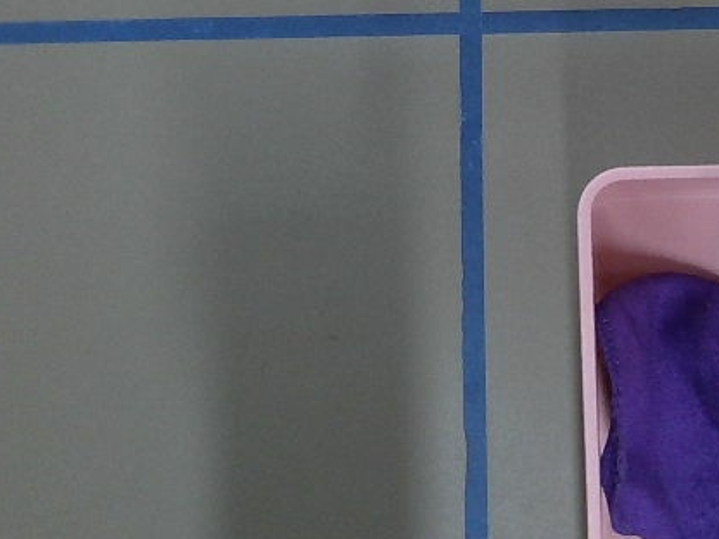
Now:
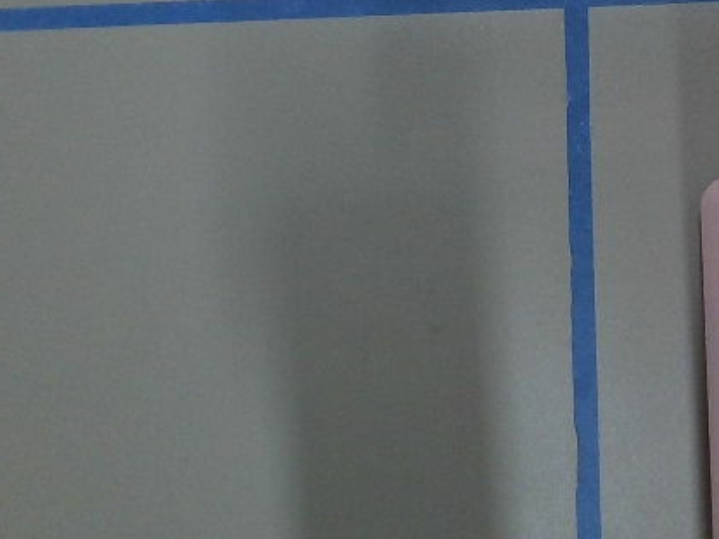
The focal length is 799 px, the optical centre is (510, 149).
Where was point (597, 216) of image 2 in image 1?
[487, 230]
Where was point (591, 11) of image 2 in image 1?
[485, 37]
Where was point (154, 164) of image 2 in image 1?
[64, 177]
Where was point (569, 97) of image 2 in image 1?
[463, 118]
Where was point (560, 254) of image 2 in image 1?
[453, 265]
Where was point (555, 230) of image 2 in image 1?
[448, 242]
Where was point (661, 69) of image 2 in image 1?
[548, 93]
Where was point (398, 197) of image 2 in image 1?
[299, 210]
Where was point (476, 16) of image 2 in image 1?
[377, 40]
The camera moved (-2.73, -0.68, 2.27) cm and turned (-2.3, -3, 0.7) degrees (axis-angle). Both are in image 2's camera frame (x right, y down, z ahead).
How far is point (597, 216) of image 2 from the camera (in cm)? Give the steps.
In image 1: (487, 230)
Lens distortion: small
Corrected for the turn = (487, 230) rotated by (2.3, 3, -0.7) degrees = (530, 198)
Disparity in x = 530 - 597 = -67 px
Pixels from centre = 530 - 510 = 20 px
Depth = (focal length * move right - pixels from centre * move ahead) / disparity = (799 * (-2.73) - 20 * 2.27) / (-67) = (-2181.27 - 45.4) / (-67) = -2226.67 / (-67) = 33.2 cm
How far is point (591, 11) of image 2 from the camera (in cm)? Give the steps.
In image 1: (485, 37)
Lens distortion: small
Corrected for the turn = (485, 37) rotated by (2.3, 3, -0.7) degrees = (525, 4)
Disparity in x = 525 - 591 = -66 px
Pixels from centre = 525 - 510 = 15 px
Depth = (focal length * move right - pixels from centre * move ahead) / disparity = (799 * (-2.73) - 15 * 2.27) / (-66) = (-2181.27 - 34.05) / (-66) = -2215.32 / (-66) = 33.6 cm
